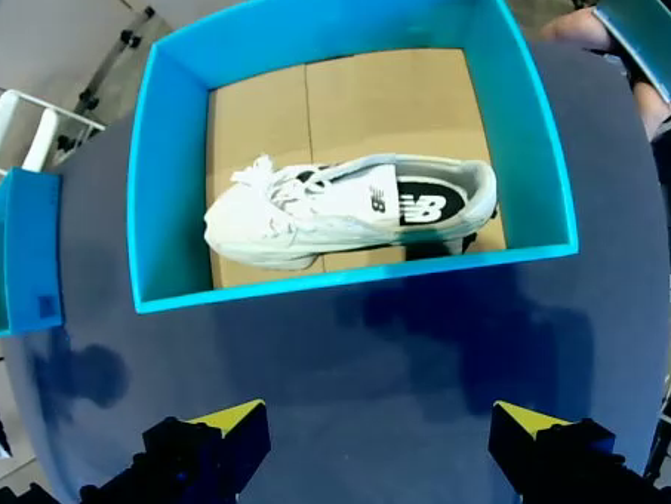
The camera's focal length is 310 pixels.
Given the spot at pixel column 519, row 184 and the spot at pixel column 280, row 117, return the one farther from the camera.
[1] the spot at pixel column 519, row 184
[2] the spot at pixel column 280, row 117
2
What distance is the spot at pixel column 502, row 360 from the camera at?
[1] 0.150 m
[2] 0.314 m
2
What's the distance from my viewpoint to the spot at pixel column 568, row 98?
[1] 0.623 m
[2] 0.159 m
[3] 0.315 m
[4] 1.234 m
3
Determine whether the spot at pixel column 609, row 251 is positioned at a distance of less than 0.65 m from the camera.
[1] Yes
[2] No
1
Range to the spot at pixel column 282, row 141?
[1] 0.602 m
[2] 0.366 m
2
